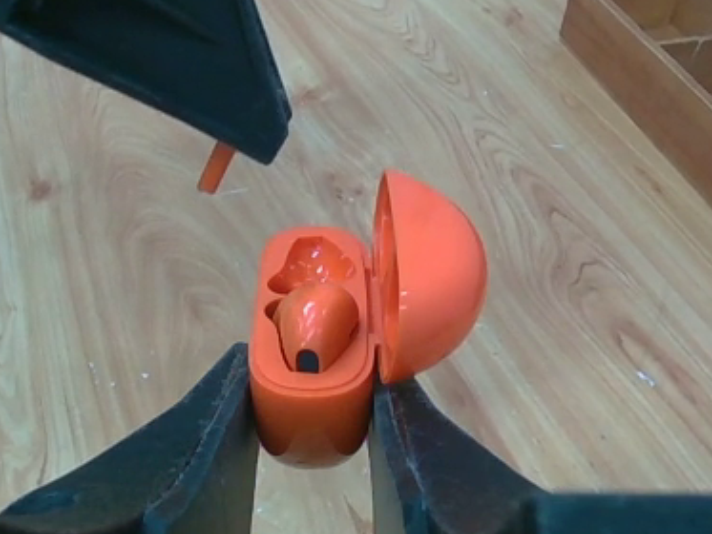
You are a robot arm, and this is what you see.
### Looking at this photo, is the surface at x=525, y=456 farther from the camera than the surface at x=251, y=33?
yes

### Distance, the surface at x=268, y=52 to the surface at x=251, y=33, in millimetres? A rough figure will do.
approx. 9 mm

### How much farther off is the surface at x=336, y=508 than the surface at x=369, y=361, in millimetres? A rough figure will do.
approx. 183 mm

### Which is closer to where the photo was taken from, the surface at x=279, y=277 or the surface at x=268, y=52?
the surface at x=279, y=277

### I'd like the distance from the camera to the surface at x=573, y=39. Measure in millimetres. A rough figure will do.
approx. 515 mm

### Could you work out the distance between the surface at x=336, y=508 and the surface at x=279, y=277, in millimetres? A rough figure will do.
approx. 190 mm

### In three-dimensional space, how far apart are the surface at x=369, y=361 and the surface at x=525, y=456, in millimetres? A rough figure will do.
approx. 223 mm

